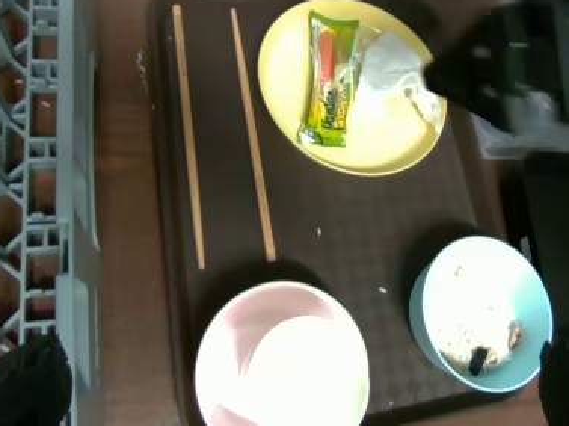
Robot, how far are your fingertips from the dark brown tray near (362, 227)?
33.5 cm
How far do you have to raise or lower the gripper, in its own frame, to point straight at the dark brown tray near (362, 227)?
down by 14.3 cm
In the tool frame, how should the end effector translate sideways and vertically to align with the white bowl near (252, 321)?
left by 3.4 cm, then down by 16.3 cm
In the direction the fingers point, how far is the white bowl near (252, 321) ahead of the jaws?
20.1 cm
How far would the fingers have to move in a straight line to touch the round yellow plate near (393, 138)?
38.5 cm
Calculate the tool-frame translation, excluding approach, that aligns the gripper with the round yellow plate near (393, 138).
right by 8.6 cm, then down by 8.6 cm
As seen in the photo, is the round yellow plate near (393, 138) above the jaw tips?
yes
